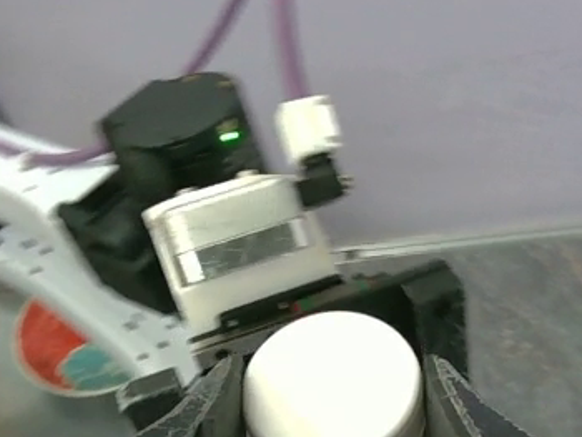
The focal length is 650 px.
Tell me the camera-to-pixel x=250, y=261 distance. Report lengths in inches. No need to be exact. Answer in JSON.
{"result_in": 8}

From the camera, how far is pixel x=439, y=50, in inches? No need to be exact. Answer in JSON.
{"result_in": 26}

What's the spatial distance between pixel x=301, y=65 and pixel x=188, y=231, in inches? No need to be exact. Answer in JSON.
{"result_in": 21}

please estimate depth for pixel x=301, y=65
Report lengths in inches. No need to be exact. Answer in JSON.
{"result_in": 27}

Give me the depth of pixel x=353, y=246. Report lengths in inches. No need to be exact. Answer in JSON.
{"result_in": 33}

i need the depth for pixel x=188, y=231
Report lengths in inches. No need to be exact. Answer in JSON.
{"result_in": 8}

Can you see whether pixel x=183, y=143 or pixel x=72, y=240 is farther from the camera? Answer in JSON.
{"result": "pixel x=72, y=240"}

